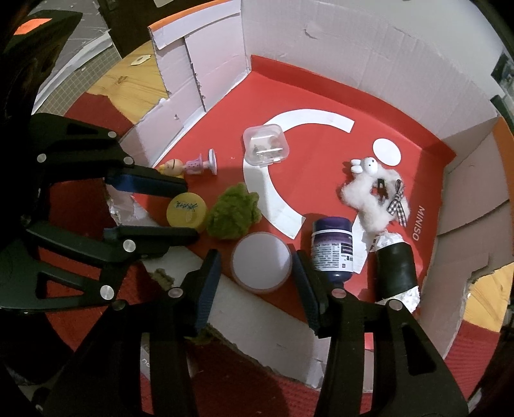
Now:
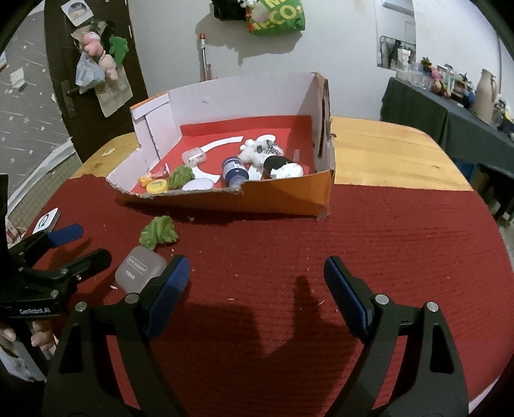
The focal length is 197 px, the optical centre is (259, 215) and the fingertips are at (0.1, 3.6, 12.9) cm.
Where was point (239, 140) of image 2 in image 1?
[346, 128]
